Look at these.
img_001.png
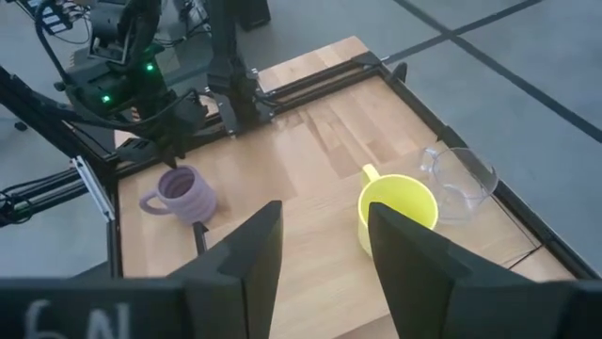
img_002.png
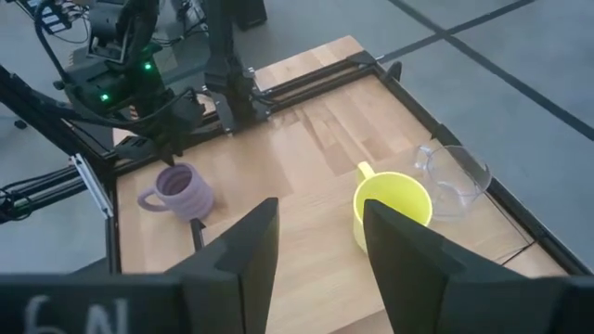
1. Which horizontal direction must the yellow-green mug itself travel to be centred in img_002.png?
Left
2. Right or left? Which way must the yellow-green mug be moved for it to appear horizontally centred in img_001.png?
Left
